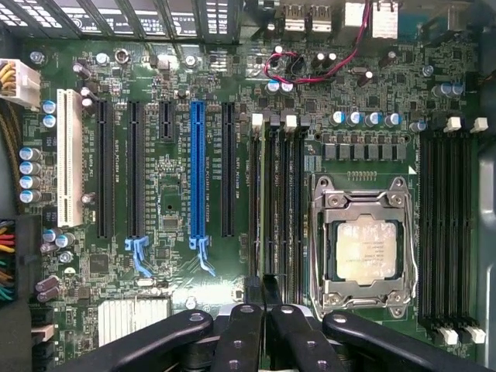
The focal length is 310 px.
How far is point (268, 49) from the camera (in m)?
0.21
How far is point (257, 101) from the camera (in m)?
0.21
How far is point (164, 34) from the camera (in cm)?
19.8
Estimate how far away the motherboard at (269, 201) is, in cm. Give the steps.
Actual size ~ 31.7 cm
Edges: (22, 201), (476, 201)
Apparent size = 476 - 22 = 454 px
Depth = focal length * actual size / apparent size = 310 * 31.7 / 454 = 21.6 cm
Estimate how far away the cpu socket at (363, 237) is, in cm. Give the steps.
Actual size ~ 8.3 cm
Edges: (362, 307), (364, 190)
Apparent size = sqrt((364 - 362)**2 + (307 - 190)**2) = 117 px
Depth = focal length * actual size / apparent size = 310 * 8.3 / 117 = 22.0 cm
